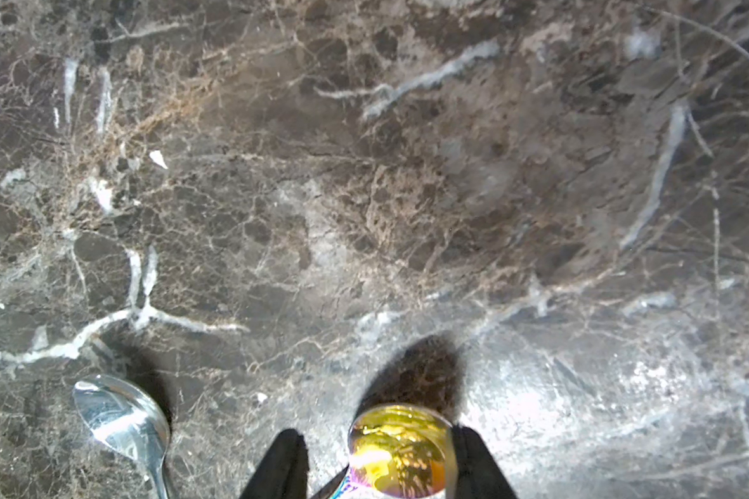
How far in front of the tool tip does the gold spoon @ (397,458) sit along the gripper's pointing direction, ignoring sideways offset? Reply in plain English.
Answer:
0.029 m forward.
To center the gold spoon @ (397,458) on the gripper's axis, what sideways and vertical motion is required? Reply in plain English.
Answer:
It needs 0.008 m to the right and 0.048 m down.
